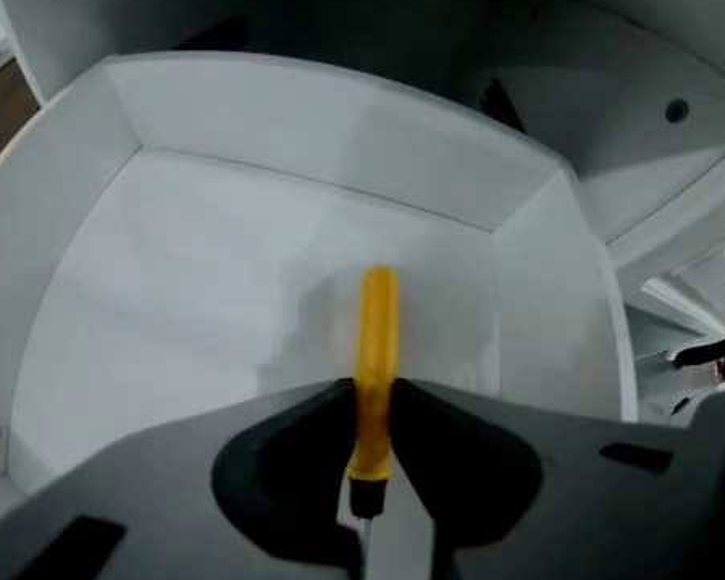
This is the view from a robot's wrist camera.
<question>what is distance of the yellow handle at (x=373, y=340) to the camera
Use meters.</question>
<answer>about 0.111 meters</answer>
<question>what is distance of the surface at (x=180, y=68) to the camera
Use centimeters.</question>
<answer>about 8.1 centimeters</answer>
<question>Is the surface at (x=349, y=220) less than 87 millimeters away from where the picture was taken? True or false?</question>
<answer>false</answer>
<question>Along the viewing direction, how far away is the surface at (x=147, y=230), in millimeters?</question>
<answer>about 122 millimeters</answer>
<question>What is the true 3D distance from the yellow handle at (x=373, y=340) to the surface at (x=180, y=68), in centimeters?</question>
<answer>about 17.7 centimeters</answer>
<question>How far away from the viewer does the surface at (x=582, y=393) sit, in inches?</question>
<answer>about 3.5 inches</answer>
